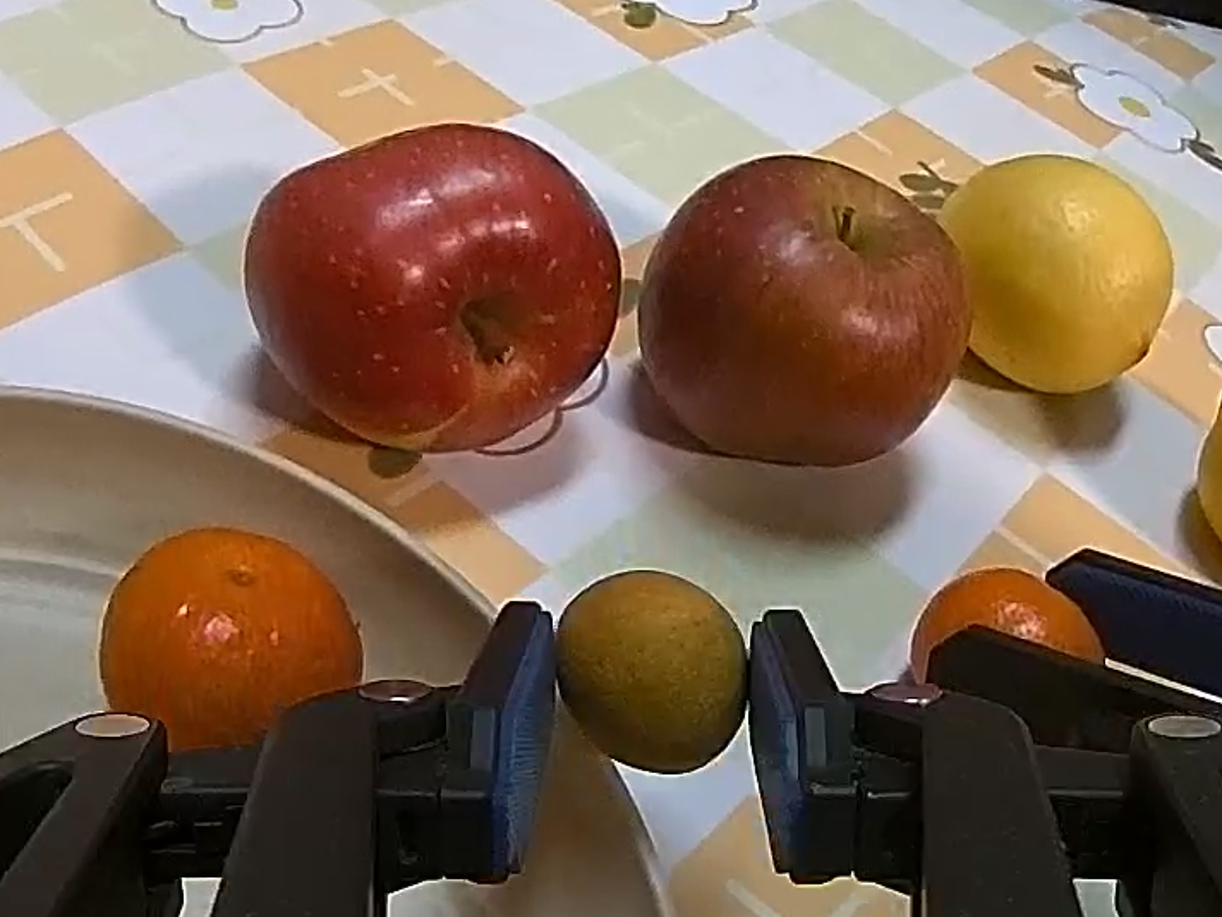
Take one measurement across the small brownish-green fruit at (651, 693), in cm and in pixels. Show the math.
Real size ≈ 2.4 cm
Endpoints: (651, 570), (651, 773)
Size in pixels = 773 - 570 = 203 px
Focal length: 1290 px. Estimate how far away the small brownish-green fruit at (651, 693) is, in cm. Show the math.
Distance from the camera = focal length * real size / size in pixels = 1290 * 2.4 / 203 = 15.3 cm
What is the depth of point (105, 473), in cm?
20.0
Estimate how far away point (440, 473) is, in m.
0.25
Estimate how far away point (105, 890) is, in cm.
7.8
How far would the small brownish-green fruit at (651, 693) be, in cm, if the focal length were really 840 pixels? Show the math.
Distance from the camera = focal length * real size / size in pixels = 840 * 2.4 / 203 = 9.9 cm
